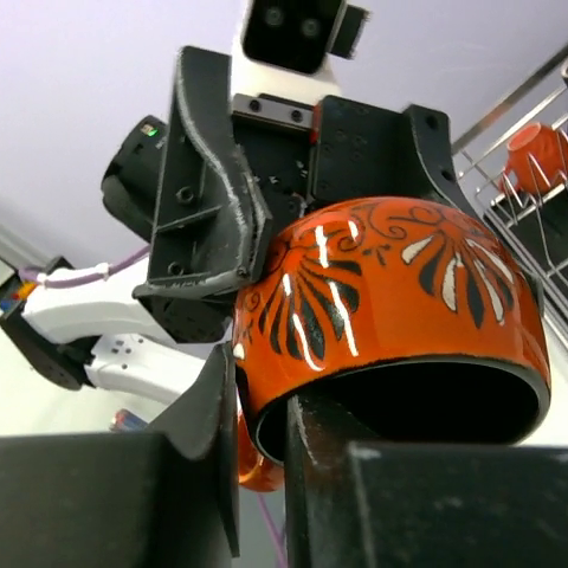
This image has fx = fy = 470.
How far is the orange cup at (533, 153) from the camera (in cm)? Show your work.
True span ≈ 6.8 cm
Opposite edges: (518, 132), (555, 184)
Span in pixels = sqrt((555 - 518)^2 + (184 - 132)^2) = 64 px
Distance = focal length * true span / span in pixels = 470 * 6.8 / 64 = 49.9 cm
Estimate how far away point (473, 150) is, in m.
0.551
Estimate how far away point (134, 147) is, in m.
0.263
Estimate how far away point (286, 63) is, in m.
0.194
